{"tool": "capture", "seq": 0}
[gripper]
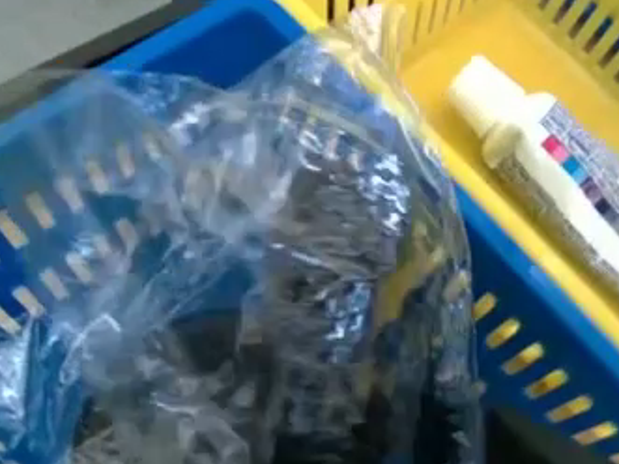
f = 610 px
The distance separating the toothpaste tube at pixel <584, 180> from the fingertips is 4.2 inches.
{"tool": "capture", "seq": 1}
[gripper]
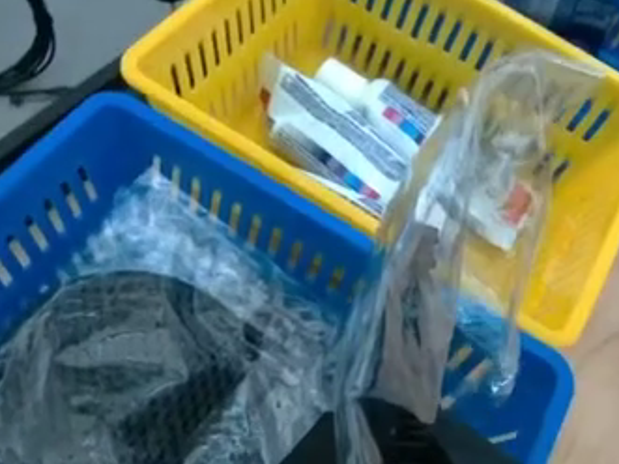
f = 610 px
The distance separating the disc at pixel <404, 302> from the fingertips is 1.1 inches.
